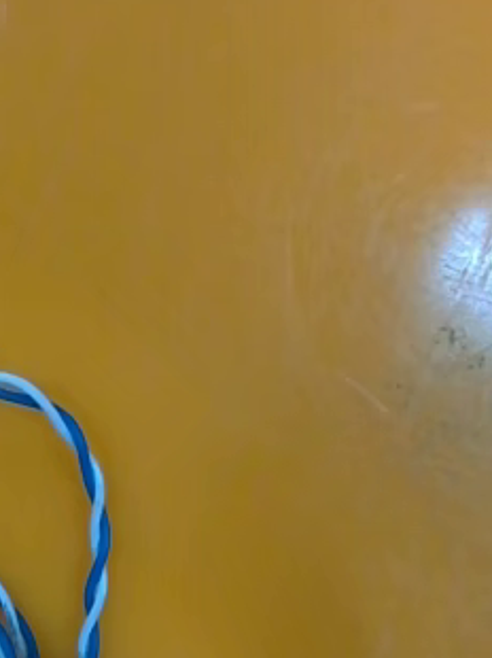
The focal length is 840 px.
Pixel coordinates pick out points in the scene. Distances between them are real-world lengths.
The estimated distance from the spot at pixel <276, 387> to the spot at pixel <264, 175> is 0.9 in.
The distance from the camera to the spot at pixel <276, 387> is 3.7 in.
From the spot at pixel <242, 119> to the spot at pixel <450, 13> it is 1.0 in.
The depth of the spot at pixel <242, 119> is 3.5 in.
